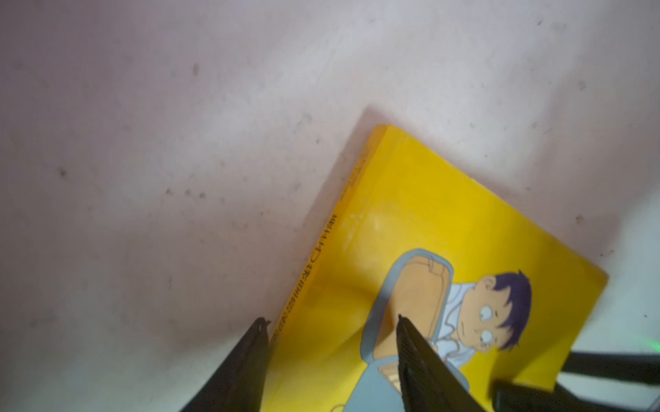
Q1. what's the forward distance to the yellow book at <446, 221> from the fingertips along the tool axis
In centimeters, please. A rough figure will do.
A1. The yellow book at <446, 221>: 2 centimeters.

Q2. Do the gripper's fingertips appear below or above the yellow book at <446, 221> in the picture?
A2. The gripper's fingertips appear below the yellow book at <446, 221> in the picture.

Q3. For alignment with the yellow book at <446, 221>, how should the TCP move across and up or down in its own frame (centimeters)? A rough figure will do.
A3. Go 5 centimeters right and 4 centimeters up.

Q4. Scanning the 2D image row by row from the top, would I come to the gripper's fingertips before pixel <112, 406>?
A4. Yes.

